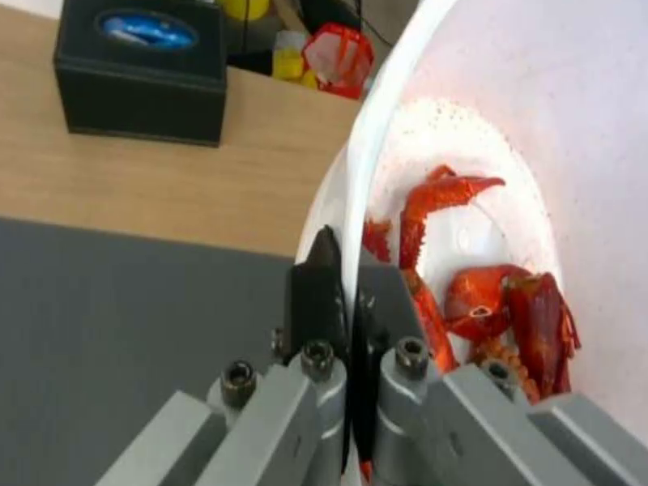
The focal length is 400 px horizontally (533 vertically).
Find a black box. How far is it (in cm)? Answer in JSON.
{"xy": [130, 89], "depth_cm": 49.5}
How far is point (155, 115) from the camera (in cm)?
53.4
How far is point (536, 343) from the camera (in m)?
0.189
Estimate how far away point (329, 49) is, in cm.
158.0
